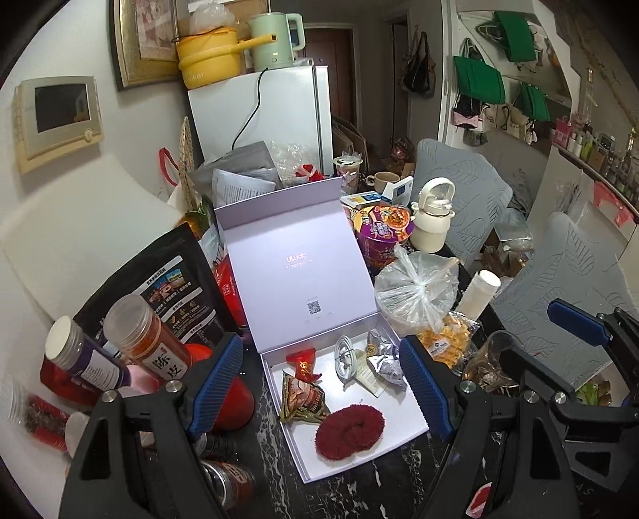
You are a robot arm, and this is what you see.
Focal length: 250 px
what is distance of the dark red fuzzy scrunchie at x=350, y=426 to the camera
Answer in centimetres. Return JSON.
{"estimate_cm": 29.4}

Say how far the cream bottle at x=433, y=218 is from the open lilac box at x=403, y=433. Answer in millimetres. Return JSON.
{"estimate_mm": 453}

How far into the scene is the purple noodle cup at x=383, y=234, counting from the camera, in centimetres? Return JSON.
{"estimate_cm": 50.2}

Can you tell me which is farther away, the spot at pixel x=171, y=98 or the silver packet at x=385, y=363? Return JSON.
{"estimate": "spot at pixel x=171, y=98"}

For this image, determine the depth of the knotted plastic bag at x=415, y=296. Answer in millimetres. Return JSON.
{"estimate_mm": 387}

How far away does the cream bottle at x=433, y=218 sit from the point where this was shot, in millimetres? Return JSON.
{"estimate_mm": 516}

